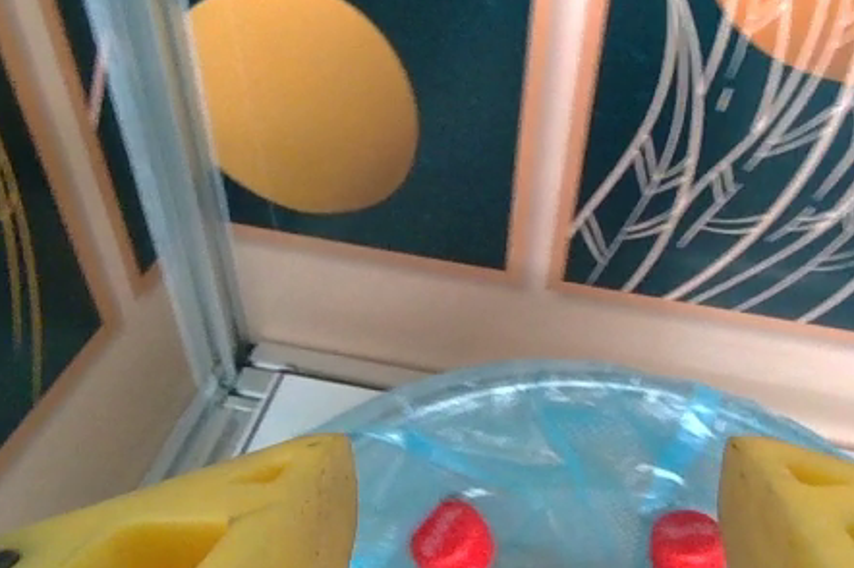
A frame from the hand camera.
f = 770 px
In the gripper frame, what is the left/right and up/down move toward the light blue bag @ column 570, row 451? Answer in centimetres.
Right by 1.5cm; down by 14.8cm.
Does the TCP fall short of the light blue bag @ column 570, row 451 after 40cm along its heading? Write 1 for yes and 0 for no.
0
